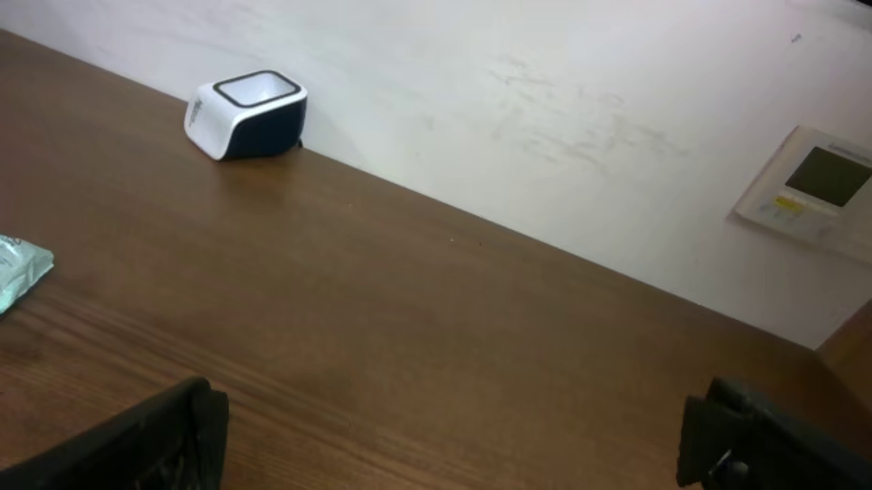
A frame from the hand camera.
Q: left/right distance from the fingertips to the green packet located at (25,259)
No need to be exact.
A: Left 25 cm.
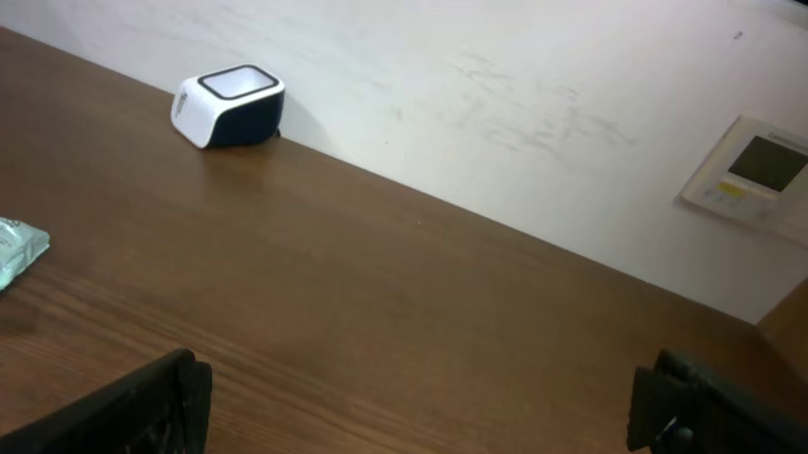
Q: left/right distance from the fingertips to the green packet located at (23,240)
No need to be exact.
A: Left 25 cm.
